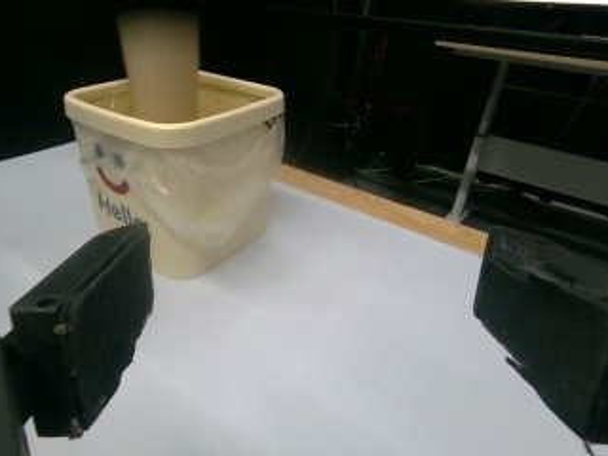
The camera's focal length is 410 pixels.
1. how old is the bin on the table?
Can't tell the bin's age from a photo.
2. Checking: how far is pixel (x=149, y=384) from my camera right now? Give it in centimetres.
27.8 cm
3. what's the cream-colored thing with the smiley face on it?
It's a small trash bin with a clear plastic liner.
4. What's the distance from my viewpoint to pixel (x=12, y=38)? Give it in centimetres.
67.7 cm
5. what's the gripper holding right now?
nothing, jaws are open
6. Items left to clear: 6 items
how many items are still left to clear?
There are 6 items left to clear.
